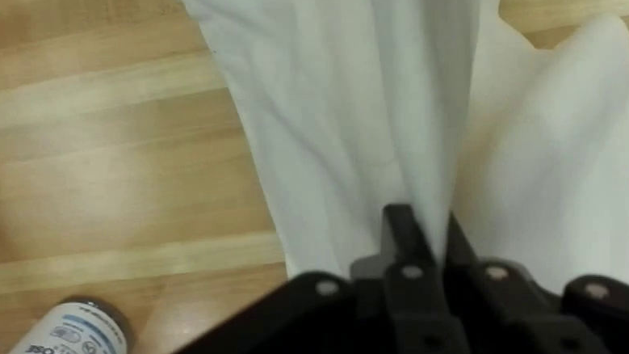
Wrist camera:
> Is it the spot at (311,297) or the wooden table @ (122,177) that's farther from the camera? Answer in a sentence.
My answer is the wooden table @ (122,177).
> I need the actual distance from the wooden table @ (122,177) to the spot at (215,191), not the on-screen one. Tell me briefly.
roughly 69 millimetres
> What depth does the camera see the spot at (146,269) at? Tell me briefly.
Looks like 455 millimetres.
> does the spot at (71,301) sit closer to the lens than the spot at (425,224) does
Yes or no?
No.
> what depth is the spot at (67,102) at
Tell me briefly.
Roughly 412 millimetres.
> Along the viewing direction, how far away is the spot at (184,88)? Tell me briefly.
About 397 millimetres from the camera.
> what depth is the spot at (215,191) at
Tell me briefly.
422 millimetres or so.
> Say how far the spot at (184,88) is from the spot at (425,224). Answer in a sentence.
It's about 279 millimetres.
